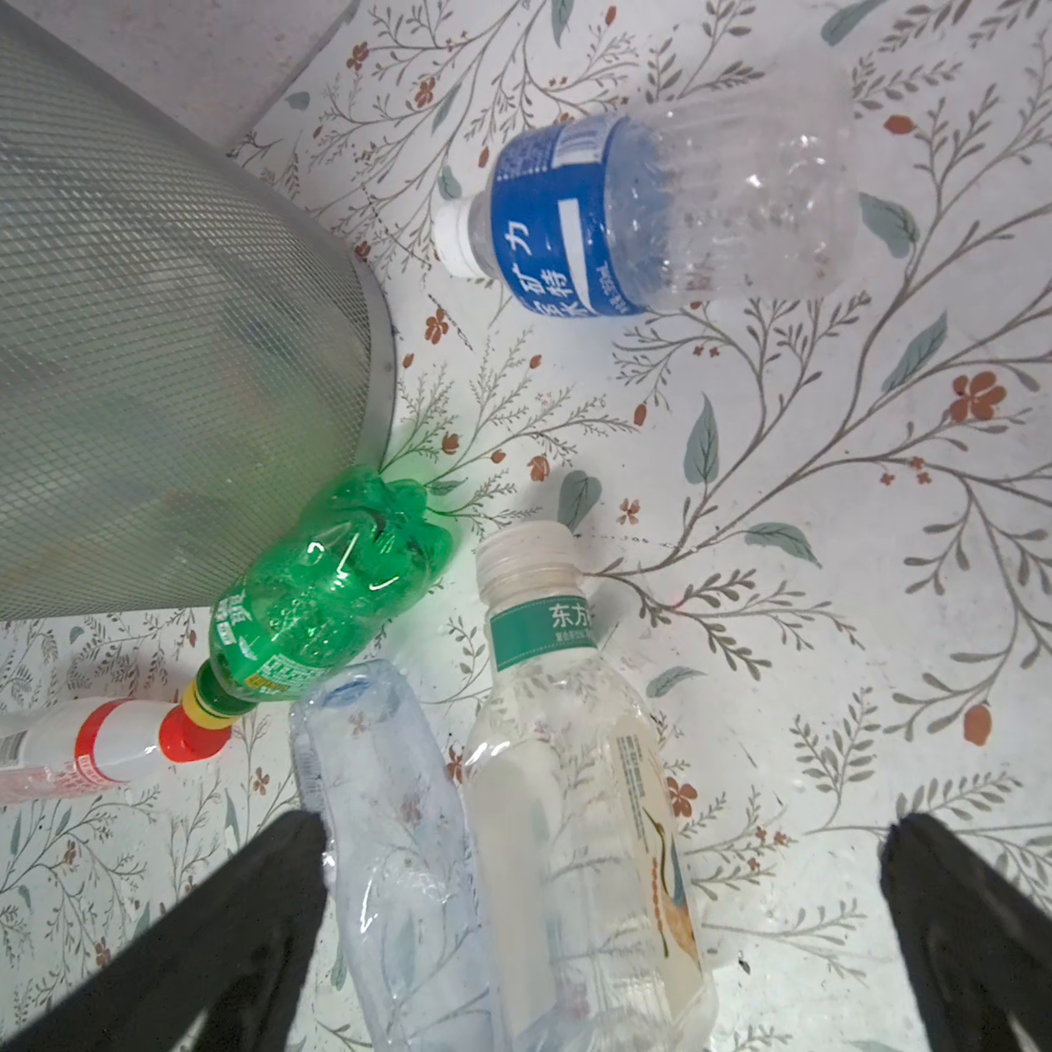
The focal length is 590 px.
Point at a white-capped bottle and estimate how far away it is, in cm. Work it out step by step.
Location: (572, 813)
Endpoints: (470, 819), (664, 775)
Apparent span = √((664 - 470)² + (819 - 775)²) = 199 px
True span ≈ 6.6 cm
Depth = focal length × true span / apparent span = 590 × 6.6 / 199 = 19.6 cm
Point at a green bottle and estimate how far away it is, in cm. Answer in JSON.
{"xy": [337, 579], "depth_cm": 25.0}
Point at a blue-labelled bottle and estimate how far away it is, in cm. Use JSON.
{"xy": [664, 206], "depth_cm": 18.6}
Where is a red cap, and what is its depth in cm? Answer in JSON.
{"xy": [191, 742], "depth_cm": 33.0}
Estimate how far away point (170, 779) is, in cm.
37.5
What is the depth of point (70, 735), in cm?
34.3
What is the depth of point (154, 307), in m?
0.215
